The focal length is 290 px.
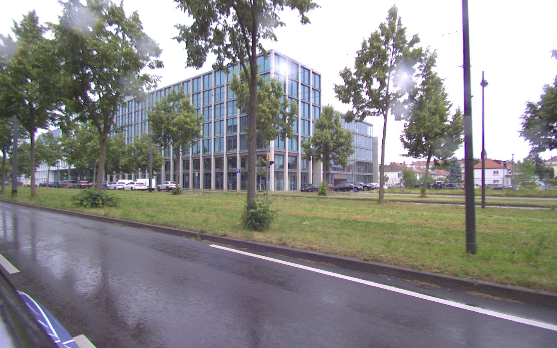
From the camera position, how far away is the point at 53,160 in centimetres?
5136

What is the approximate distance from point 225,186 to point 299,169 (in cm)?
1505

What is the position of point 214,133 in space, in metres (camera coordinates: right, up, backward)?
(-12.58, 8.07, -61.25)

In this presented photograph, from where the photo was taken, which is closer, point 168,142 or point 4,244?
point 4,244

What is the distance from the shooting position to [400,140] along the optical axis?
87.8ft

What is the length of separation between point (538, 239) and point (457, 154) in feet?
62.3

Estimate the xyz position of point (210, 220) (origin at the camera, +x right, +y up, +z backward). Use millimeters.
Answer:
(-2520, -1816, -11477)

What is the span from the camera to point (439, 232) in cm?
835

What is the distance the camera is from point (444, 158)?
23849 mm

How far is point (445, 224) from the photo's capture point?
32.7 ft

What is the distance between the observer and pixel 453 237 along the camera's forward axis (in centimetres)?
725

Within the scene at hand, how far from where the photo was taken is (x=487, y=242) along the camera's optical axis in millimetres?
6694

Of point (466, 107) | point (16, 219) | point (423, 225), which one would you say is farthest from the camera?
point (16, 219)

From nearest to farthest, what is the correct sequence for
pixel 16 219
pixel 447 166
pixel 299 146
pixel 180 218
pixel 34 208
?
1. pixel 180 218
2. pixel 16 219
3. pixel 34 208
4. pixel 447 166
5. pixel 299 146

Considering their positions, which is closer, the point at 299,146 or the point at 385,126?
the point at 385,126

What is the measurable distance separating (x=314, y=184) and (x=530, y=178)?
35499 millimetres

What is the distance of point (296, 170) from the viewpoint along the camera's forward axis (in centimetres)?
5907

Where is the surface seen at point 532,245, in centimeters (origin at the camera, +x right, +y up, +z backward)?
(580, -158, -651)

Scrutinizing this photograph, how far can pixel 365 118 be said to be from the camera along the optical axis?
684 inches

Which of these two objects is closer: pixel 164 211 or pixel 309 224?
pixel 309 224

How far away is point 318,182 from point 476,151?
58460mm

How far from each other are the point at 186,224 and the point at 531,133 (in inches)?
992

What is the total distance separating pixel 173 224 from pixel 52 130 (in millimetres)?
15494
